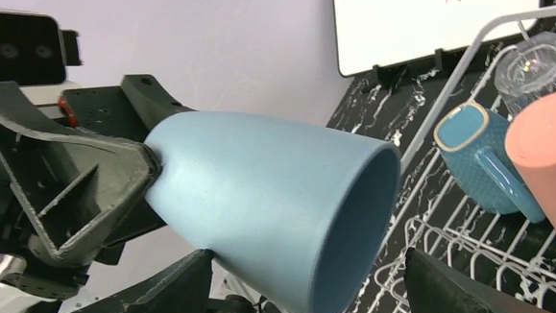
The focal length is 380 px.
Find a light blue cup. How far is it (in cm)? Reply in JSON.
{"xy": [471, 134], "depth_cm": 33.1}
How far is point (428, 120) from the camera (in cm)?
39.9
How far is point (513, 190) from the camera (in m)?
0.320
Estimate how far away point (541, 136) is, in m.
0.249
